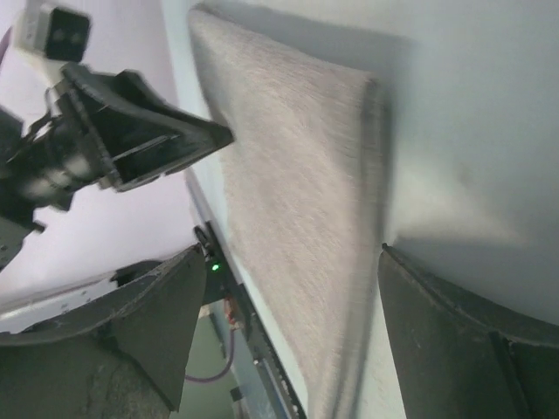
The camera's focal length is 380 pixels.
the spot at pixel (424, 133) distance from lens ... 11.4 cm
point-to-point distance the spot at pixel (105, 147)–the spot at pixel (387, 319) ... 25.5 cm
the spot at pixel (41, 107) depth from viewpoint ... 61.8 cm
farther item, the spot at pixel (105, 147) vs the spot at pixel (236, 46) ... The spot at pixel (105, 147)
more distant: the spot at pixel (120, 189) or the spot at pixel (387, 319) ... The spot at pixel (120, 189)
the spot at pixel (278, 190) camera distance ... 24.9 cm
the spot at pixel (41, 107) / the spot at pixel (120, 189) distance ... 43.0 cm
